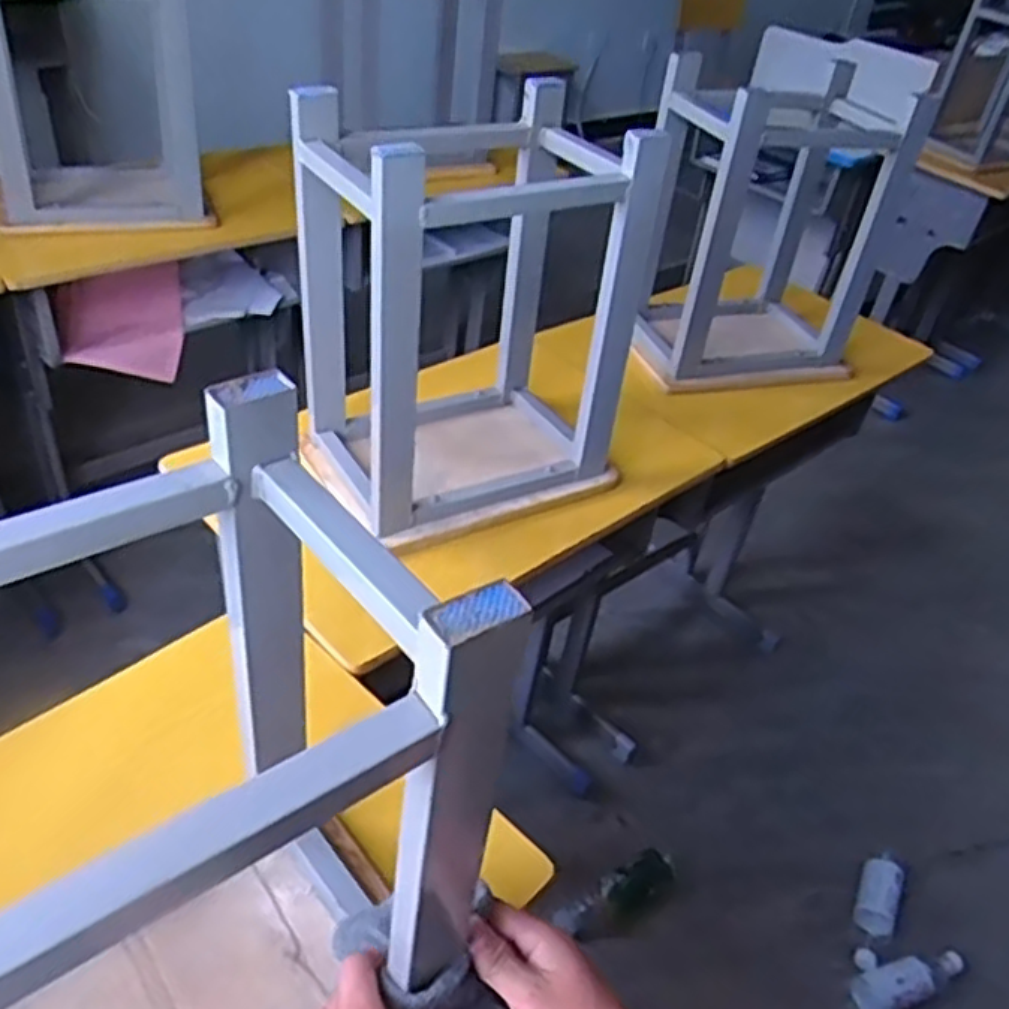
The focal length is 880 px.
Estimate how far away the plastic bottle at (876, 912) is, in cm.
149.1
